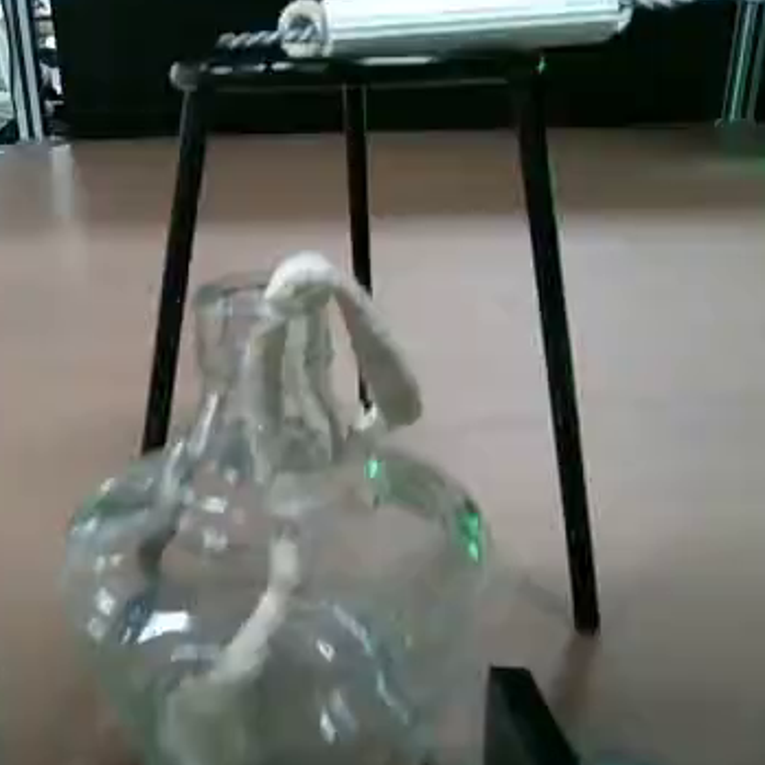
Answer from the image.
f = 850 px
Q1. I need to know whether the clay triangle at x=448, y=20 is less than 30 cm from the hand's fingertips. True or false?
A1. True

